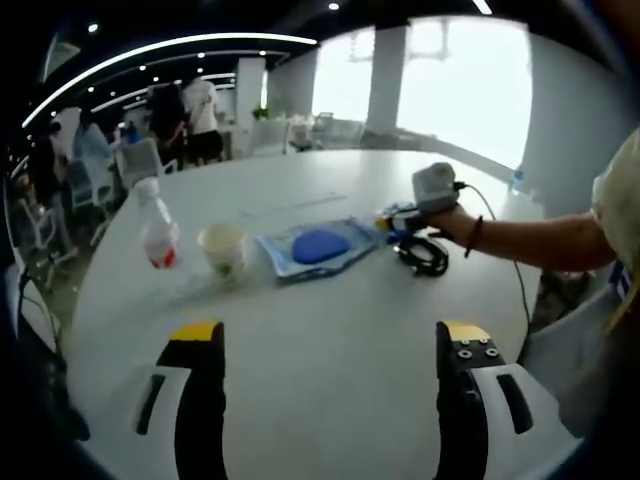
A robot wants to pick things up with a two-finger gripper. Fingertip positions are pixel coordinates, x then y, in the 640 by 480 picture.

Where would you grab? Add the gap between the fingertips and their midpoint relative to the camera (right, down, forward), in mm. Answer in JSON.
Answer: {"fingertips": [[197, 262], [254, 247]], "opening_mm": 88, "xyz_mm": [-146, 28, 277]}

